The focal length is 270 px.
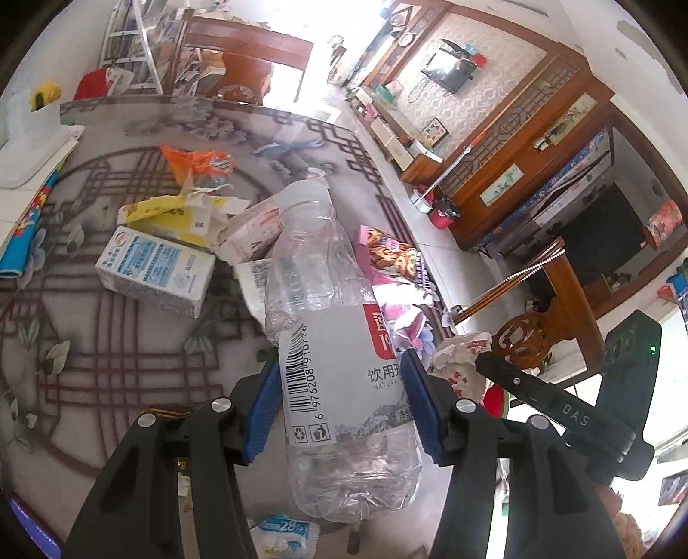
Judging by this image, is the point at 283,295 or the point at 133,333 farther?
the point at 133,333

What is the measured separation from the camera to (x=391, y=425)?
95 mm

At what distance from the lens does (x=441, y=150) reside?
7.953 feet

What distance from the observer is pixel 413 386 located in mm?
98

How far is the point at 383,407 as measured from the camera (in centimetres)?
9.8

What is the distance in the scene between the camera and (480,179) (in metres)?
2.039

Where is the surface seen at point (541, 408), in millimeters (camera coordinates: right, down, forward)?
(125, 75, 120)

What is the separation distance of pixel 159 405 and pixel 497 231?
2.687m

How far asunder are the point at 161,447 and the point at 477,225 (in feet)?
8.363

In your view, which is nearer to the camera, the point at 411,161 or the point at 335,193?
the point at 335,193

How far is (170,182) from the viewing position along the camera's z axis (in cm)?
27.5

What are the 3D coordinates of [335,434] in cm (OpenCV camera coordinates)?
(-0.3, 5.6, 9.2)

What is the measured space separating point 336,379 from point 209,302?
0.187 meters

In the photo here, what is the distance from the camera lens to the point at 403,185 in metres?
2.423

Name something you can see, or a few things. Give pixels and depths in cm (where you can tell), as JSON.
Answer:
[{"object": "yellow wrapper", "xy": [168, 214], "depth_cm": 19.0}, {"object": "blue-white carton", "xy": [155, 270], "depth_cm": 18.4}, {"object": "empty clear plastic bottle", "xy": [331, 336]}, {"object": "orange bag", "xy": [198, 161], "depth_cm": 25.0}, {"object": "white foam block", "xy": [30, 128]}, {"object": "wooden chair", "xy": [546, 317], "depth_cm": 59.9}]

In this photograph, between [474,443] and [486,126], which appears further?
[486,126]

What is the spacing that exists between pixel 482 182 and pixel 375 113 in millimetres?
1612

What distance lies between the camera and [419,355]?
33.7 cm
